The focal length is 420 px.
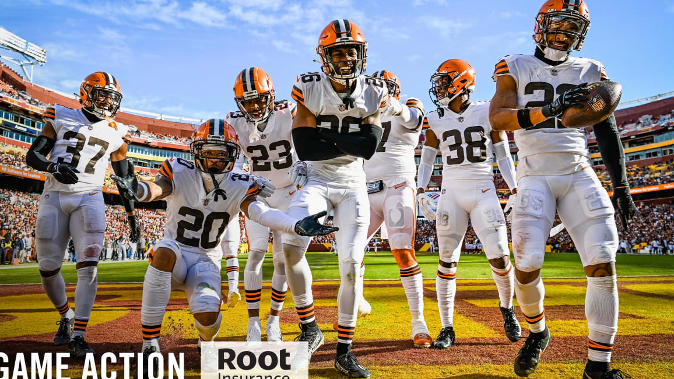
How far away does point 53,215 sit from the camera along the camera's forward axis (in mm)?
4543

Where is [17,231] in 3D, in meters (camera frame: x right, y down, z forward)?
(-17.41, 2.31, 22.82)

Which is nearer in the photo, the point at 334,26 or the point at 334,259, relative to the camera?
the point at 334,26

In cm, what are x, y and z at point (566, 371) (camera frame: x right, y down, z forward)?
(181, 144, 330)

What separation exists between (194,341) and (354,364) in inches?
78.9

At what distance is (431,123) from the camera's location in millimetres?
5252

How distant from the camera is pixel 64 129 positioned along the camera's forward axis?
479cm

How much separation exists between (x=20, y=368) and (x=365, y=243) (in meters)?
2.99

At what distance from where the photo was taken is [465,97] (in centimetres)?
510

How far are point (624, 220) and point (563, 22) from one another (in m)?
1.66

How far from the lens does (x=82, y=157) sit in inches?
189

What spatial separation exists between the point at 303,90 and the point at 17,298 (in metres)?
7.54

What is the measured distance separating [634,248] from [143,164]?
171ft

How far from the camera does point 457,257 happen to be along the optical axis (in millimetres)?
4703

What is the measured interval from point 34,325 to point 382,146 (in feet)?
15.9

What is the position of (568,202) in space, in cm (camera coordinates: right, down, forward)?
(187, 11, 338)

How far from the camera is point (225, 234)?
20.7 ft

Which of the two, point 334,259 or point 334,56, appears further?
point 334,259

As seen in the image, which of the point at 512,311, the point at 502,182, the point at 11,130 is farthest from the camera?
the point at 502,182

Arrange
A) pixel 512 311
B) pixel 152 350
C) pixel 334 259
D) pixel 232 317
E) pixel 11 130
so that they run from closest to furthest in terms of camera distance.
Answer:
pixel 152 350 → pixel 512 311 → pixel 232 317 → pixel 334 259 → pixel 11 130

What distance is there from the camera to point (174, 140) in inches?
2152

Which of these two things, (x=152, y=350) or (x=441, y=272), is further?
(x=441, y=272)

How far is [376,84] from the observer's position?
152 inches
